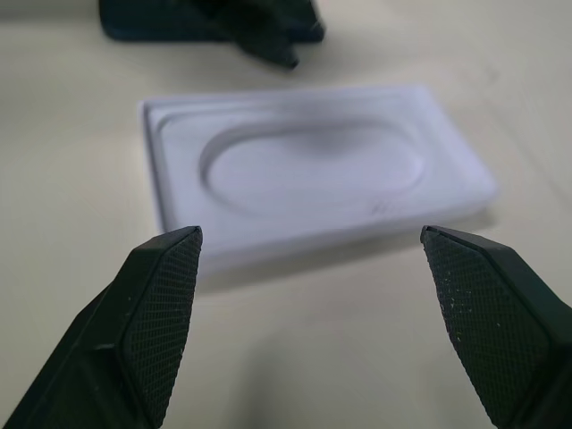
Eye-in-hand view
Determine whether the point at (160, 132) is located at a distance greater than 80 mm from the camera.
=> Yes
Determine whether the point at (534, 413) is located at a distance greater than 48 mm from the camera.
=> Yes
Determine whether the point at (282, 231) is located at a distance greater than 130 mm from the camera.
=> Yes
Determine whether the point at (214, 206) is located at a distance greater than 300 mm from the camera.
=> No
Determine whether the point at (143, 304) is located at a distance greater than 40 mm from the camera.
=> Yes
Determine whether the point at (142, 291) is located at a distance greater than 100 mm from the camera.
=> No
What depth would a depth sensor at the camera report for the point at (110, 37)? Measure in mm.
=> 245 mm
